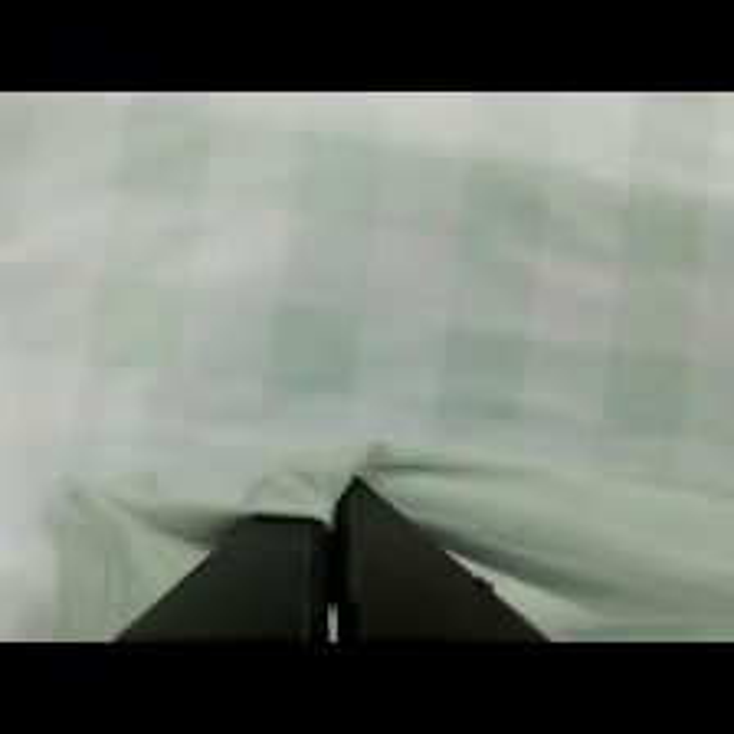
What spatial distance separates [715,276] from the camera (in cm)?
36.7

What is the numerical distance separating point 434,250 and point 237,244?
0.088m

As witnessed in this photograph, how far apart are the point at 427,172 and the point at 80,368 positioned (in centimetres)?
17.5

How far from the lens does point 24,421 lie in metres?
0.331

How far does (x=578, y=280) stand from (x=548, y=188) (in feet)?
0.145

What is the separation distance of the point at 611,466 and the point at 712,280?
100 millimetres

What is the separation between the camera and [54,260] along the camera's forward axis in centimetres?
33.7

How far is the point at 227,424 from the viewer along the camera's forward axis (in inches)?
13.37

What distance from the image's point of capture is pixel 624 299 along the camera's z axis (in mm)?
362

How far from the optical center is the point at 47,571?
1.079ft

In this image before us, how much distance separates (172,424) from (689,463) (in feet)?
0.770

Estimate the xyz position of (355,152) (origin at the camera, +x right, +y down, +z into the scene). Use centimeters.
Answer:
(0.6, -10.2, 35.2)

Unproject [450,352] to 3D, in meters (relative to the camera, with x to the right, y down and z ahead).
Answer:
(0.049, -0.012, 0.353)

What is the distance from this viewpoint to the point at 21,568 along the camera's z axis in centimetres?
32.8

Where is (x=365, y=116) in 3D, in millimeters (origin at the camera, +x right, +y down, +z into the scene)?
(10, -118, 353)

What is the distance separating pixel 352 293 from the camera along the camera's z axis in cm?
35.0

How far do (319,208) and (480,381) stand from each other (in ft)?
0.347

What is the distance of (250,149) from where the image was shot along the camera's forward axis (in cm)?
34.8
